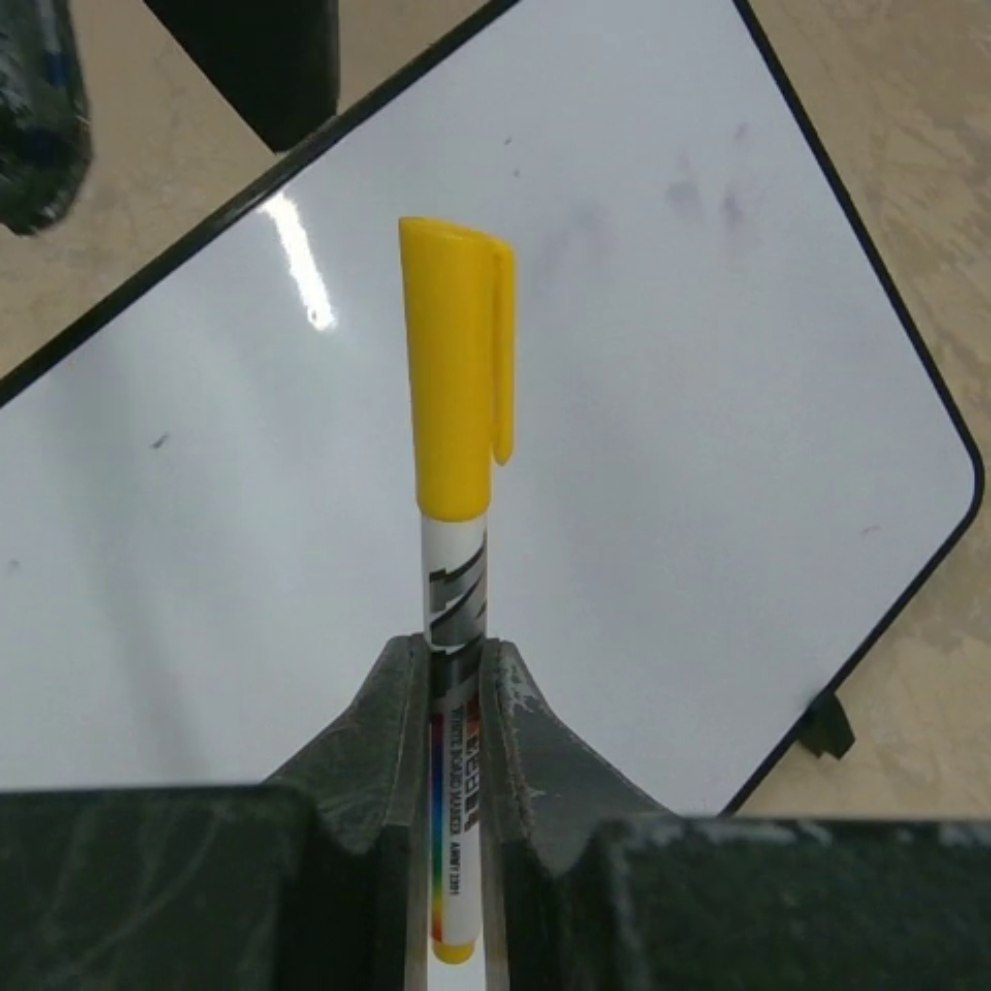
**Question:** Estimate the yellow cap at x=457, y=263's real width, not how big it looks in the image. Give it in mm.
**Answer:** approximately 15 mm

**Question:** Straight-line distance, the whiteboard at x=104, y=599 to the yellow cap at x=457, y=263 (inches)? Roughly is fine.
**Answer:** approximately 7 in

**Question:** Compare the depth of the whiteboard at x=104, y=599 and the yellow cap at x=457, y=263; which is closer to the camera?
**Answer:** the yellow cap

